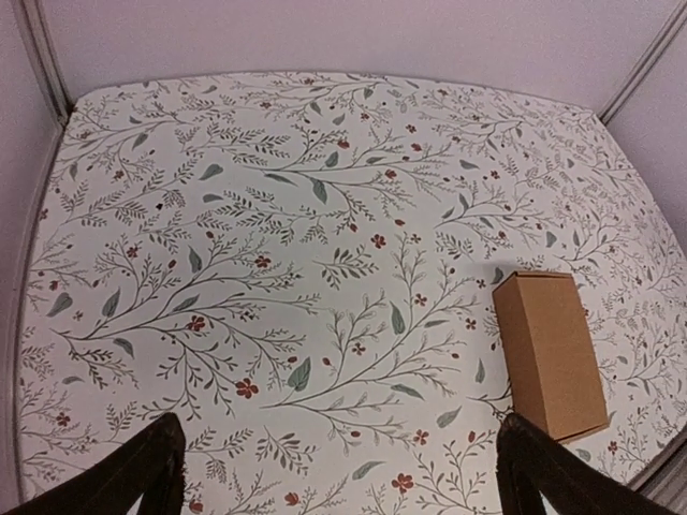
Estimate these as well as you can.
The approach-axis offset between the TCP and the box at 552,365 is 17.0 cm.
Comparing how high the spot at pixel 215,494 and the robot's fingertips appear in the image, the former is lower.
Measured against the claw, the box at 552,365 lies right.
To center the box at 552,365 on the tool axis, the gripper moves 20.7 cm right and 14.3 cm down.
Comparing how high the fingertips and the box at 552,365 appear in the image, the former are lower.
